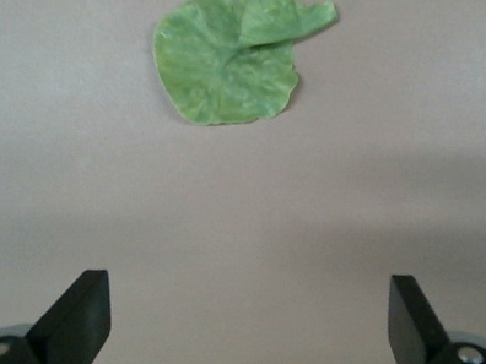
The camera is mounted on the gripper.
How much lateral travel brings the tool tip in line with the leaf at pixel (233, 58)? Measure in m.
Close to 0.027 m left.

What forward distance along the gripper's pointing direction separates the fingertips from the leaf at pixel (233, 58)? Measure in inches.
8.7 in along the approach axis.

